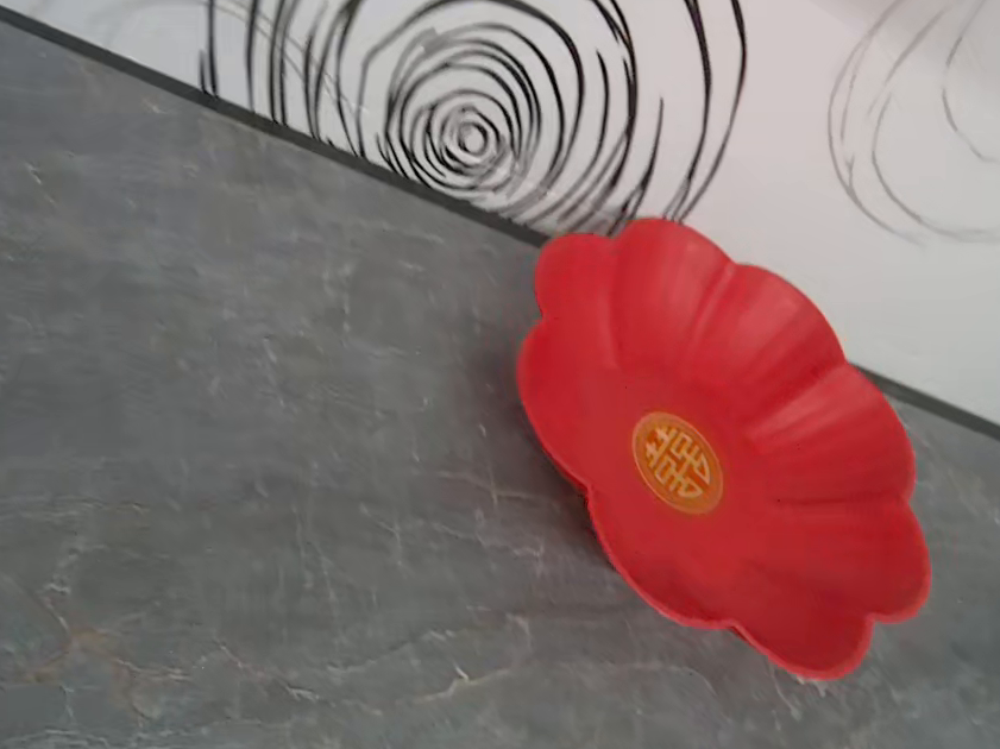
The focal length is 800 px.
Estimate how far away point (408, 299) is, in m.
0.437
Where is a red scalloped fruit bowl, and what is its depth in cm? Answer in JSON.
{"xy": [737, 453], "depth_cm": 48.0}
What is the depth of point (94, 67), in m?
0.427
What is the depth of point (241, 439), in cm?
35.7
